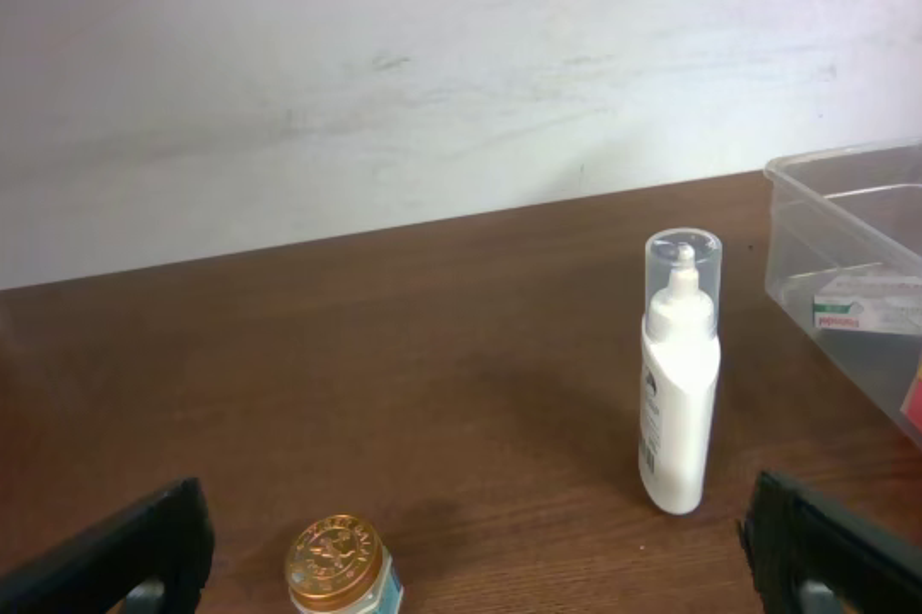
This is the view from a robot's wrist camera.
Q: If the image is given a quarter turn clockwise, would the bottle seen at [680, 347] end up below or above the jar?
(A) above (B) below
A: B
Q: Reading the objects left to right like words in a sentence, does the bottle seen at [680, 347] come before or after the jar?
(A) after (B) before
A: A
